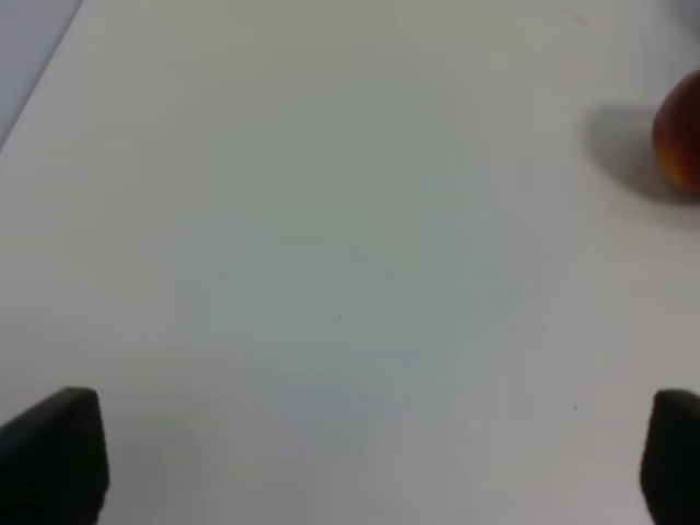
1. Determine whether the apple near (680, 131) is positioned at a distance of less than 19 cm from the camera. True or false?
false
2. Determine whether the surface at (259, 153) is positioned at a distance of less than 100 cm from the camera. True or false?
true
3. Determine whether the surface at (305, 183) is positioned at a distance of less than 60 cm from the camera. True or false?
true
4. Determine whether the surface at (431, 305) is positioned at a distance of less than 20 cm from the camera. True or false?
false
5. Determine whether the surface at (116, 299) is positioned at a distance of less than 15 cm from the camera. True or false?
false
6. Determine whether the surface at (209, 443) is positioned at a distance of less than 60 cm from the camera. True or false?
true
